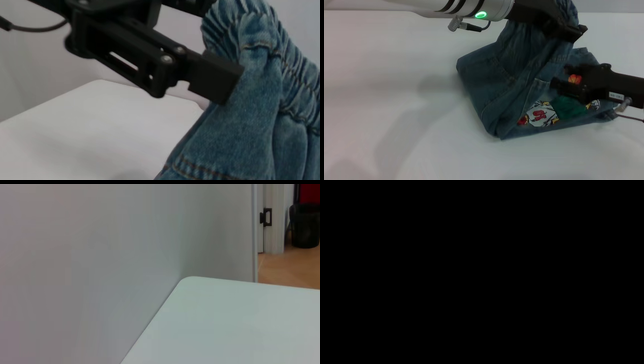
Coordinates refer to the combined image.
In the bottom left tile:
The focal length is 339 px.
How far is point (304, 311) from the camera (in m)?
0.60
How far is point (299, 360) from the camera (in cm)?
50.6
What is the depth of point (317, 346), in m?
0.52
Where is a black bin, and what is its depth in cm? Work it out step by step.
Pixel: (306, 224)
Opposite edges: (307, 203), (307, 248)
Apparent size = 248 - 203 = 45 px
Real size ≈ 34.2 cm
Distance from the camera = focal length · real size / apparent size = 339 · 34.2 / 45 = 257.6 cm
